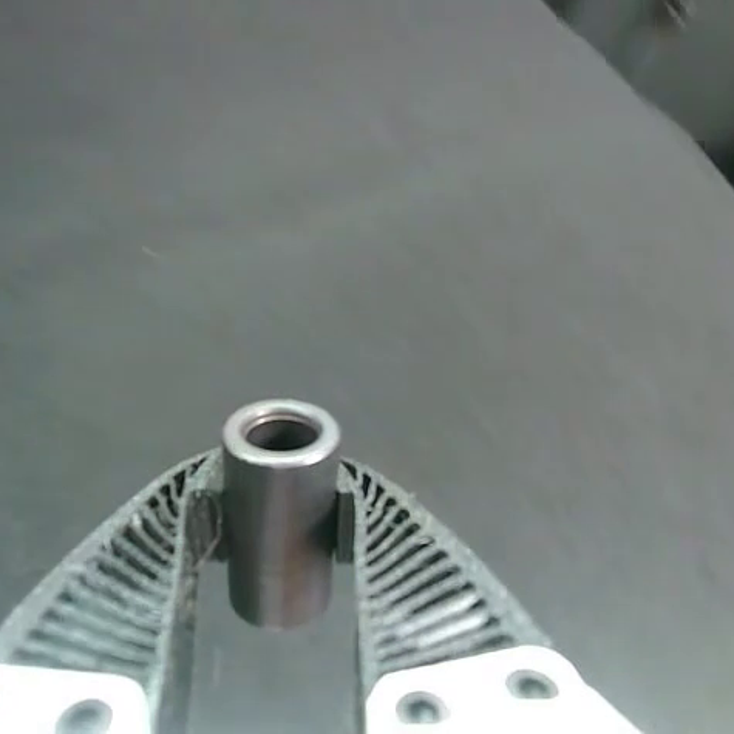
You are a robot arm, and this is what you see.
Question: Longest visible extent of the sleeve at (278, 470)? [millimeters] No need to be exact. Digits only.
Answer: 43

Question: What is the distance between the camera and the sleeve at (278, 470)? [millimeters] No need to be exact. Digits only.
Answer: 113

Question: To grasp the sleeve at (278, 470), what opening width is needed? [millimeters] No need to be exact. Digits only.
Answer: 19

